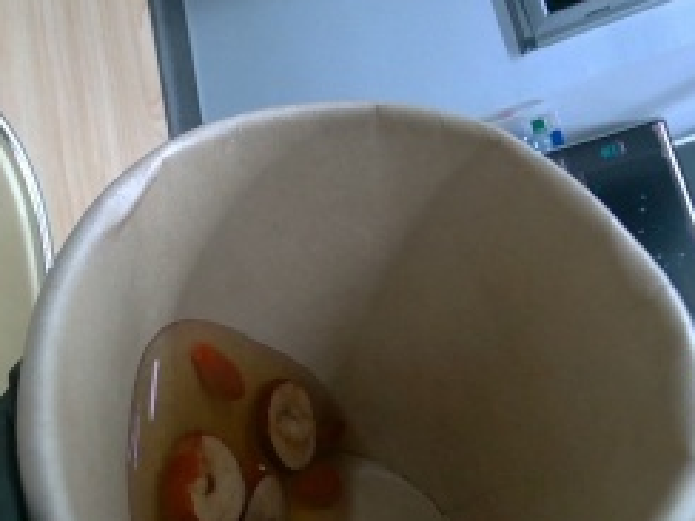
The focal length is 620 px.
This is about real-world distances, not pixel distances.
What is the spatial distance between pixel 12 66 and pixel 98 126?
0.232 ft

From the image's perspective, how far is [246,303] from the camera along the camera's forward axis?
4.34 inches

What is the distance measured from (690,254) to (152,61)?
1.62m

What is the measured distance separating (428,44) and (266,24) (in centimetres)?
44.3

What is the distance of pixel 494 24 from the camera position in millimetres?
1427

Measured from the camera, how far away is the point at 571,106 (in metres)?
1.50

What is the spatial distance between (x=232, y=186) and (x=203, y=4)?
5.865 feet

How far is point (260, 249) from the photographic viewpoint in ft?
0.34

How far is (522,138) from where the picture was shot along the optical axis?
1.58m

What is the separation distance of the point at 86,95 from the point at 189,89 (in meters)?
1.36

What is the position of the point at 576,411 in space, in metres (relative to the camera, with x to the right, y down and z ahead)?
(0.031, 0.021, 0.089)

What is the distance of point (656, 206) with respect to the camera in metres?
1.74

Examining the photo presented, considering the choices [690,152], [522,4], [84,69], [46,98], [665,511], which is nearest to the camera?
[665,511]

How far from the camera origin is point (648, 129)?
5.668ft

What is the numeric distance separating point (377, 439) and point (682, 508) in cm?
8.0

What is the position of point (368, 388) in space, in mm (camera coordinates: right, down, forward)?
(4, 27, 133)

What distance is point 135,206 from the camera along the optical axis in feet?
0.26

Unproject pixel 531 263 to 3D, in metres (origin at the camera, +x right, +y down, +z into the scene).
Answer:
(0.027, 0.000, 0.095)

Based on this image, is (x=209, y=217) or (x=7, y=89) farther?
(x=7, y=89)

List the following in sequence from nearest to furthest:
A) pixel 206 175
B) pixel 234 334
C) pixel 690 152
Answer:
pixel 206 175
pixel 234 334
pixel 690 152

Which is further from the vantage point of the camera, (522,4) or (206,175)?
(522,4)

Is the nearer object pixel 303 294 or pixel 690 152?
pixel 303 294

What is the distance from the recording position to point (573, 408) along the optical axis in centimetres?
9.0
